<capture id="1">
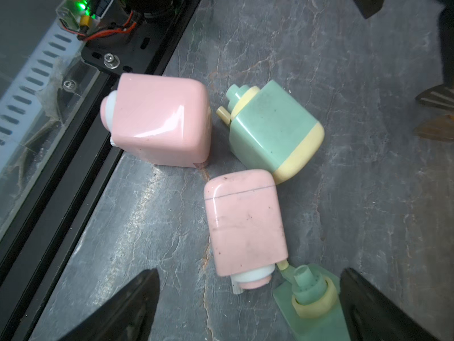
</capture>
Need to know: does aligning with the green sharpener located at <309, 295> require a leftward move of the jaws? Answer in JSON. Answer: {"answer": false}
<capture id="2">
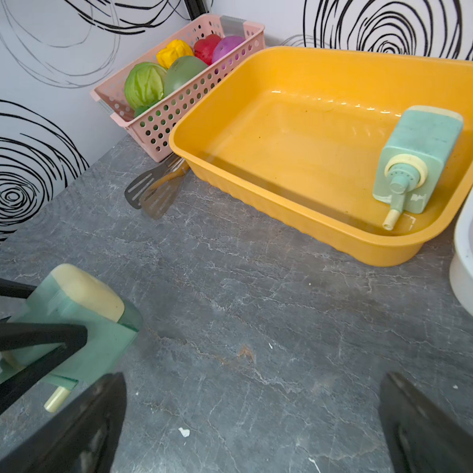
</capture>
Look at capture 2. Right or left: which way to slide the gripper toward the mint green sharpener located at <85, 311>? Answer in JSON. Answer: {"answer": "left"}
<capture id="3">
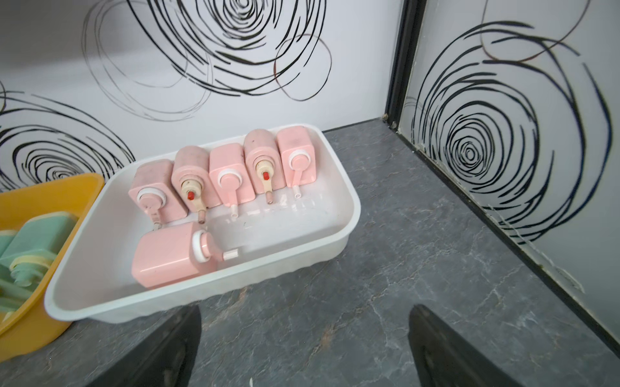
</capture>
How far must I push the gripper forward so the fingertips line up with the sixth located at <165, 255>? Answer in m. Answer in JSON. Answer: {"answer_m": 0.115}
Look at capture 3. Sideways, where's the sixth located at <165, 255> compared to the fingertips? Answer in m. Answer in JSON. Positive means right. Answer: {"right_m": -0.149}
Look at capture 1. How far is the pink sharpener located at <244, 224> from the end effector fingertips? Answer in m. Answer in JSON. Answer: {"answer_m": 0.039}
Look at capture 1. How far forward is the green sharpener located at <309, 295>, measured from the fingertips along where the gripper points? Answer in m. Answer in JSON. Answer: {"answer_m": 0.024}
